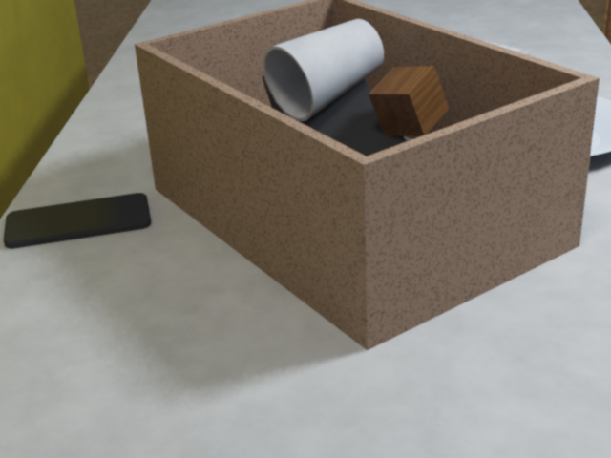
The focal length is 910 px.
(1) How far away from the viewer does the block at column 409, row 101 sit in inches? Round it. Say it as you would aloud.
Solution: Thirty-three inches.
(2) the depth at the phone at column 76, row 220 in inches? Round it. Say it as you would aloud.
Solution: Thirty-eight inches.
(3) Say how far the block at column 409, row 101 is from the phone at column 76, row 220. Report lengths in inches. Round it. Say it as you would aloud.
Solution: Fifteen inches.
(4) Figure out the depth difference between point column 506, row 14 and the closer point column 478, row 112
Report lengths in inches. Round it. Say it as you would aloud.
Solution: Twenty-four inches.
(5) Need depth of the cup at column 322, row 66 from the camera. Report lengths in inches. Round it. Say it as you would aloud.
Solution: Thirty-five inches.
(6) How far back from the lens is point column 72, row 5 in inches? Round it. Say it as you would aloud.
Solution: Sixty-eight inches.
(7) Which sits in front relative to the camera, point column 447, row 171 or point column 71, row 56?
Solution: Point column 447, row 171.
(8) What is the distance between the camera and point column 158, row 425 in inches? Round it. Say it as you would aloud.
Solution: Twenty-seven inches.
